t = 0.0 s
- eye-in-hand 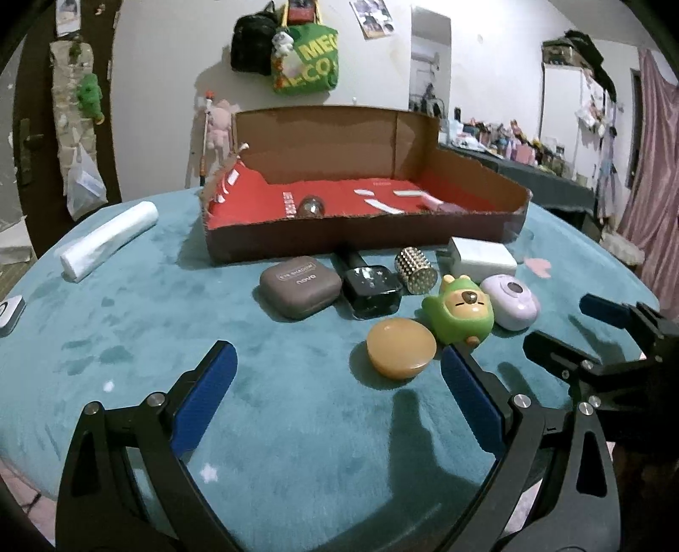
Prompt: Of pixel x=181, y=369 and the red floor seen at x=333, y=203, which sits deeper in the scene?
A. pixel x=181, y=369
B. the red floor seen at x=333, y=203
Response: B.

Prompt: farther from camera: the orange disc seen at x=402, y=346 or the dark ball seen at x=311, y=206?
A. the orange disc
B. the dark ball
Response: B.

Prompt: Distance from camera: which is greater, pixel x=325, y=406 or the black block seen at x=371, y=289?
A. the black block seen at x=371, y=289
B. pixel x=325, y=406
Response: A.

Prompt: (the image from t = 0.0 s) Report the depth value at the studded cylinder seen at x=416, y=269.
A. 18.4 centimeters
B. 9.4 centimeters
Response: A.

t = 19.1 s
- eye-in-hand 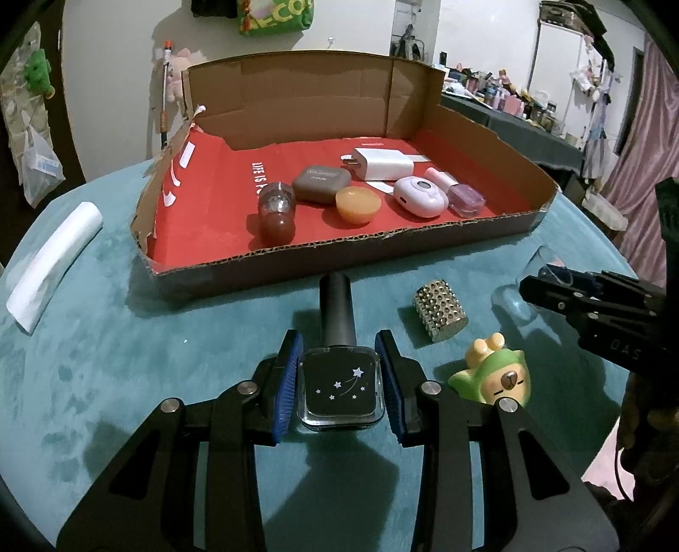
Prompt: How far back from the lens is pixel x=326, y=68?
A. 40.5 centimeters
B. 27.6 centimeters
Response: B.

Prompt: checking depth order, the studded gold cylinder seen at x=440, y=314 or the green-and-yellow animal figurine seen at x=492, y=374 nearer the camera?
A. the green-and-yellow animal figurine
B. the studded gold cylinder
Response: A.

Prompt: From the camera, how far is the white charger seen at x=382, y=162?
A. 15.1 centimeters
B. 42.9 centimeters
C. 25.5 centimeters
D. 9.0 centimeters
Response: C.

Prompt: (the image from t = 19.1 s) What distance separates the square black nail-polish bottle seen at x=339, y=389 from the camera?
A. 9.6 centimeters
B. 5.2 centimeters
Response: A.

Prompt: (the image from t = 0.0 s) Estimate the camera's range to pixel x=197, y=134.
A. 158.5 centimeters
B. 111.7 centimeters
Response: B.

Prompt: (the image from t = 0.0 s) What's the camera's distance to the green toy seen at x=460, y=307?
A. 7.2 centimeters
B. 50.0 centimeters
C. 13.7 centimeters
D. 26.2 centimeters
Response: C.

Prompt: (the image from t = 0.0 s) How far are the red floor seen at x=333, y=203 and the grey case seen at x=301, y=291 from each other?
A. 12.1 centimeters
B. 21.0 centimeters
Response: B.

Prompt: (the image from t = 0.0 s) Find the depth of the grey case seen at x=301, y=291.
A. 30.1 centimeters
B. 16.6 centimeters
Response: B.

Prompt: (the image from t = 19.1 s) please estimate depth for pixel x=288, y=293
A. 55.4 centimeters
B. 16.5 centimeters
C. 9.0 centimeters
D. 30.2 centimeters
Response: B.

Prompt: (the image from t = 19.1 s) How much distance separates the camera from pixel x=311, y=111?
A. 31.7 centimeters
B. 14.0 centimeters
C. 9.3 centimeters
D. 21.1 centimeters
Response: A.

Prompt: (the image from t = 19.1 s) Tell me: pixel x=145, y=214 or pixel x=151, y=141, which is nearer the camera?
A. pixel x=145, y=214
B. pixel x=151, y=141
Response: A.

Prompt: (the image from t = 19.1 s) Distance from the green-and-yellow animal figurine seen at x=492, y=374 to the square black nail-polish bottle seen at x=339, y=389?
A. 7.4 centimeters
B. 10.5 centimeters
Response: A.

